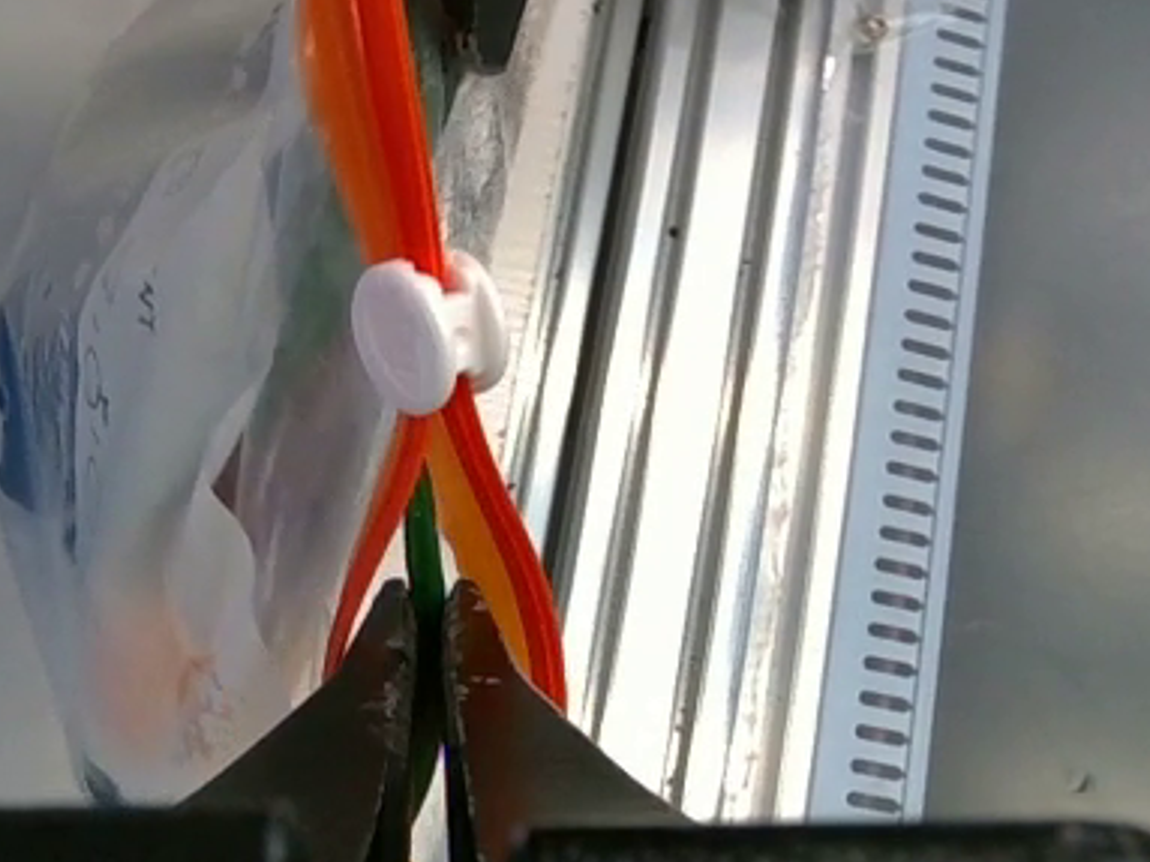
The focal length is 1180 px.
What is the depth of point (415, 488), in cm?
12.4
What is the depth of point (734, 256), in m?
0.404
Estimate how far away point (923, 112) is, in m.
0.426
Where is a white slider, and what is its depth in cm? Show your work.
Pixel: (421, 334)
Edge pixels: (359, 354), (501, 306)
Size in pixels = √((501 − 359)² + (354 − 306)²) = 150 px
Actual size ≈ 1.5 cm
Depth = focal length × actual size / size in pixels = 1180 × 1.5 / 150 = 11.8 cm
